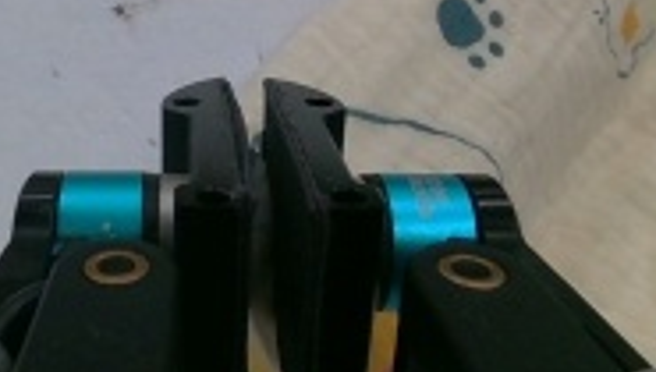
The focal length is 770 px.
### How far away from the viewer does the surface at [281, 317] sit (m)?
roughly 0.093 meters

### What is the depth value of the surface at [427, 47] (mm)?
roughly 155 millimeters

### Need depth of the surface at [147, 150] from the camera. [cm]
roughly 17.4 centimeters

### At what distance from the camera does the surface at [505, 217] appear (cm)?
roughly 8.6 centimeters

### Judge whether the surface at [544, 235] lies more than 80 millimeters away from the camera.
yes

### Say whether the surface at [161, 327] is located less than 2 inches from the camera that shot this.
no

